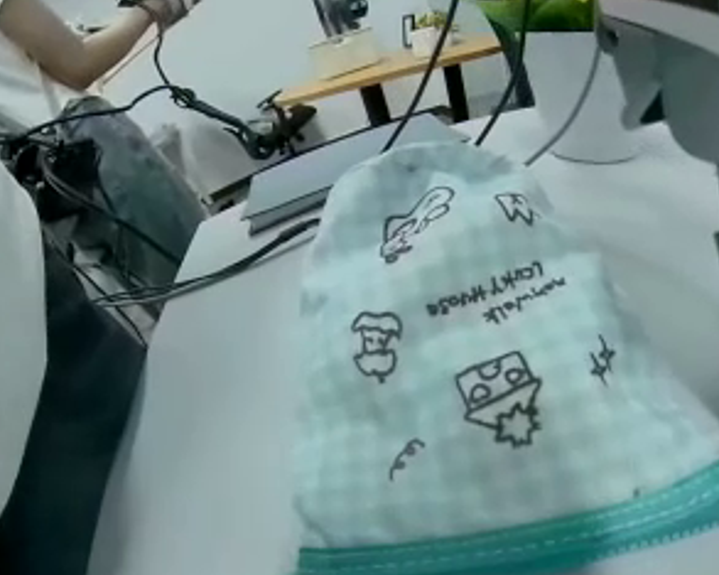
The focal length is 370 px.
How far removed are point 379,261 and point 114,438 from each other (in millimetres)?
175

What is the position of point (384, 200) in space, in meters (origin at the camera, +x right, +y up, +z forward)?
(0.010, 0.036, 0.161)

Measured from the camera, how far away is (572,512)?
75 mm

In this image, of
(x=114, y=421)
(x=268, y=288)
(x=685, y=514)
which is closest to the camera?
(x=685, y=514)

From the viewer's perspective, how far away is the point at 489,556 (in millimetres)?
78

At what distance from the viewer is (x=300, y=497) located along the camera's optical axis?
10.5cm

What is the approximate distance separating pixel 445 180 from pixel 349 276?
57 mm

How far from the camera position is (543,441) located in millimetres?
90

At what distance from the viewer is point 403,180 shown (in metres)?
0.164

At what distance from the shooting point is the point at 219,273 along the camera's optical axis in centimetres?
28.8

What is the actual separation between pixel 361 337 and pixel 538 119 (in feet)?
1.163

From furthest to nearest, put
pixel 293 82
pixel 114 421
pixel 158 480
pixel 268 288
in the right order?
pixel 293 82 → pixel 268 288 → pixel 114 421 → pixel 158 480

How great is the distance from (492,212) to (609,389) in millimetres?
71

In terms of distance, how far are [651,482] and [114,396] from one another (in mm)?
255

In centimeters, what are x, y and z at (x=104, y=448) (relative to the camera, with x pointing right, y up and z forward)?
(-14.2, -7.8, 16.5)

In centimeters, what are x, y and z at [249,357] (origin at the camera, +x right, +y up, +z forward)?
(-6.1, -3.6, 19.7)

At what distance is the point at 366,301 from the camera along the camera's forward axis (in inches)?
5.22

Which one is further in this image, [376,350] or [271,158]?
[271,158]

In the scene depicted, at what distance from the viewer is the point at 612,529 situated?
2.74 inches

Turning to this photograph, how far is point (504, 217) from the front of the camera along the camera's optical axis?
0.432ft

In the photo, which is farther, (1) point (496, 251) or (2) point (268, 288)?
(2) point (268, 288)

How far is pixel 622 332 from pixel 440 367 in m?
0.061

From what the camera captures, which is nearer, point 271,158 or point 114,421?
point 114,421
